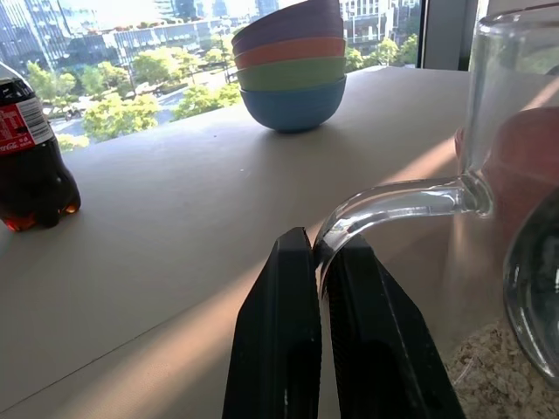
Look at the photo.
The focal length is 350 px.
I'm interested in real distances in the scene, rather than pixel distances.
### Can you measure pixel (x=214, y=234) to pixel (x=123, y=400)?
Approx. 0.124m

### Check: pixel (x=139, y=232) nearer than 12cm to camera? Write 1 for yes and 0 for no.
0

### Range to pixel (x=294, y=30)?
Approx. 0.328m

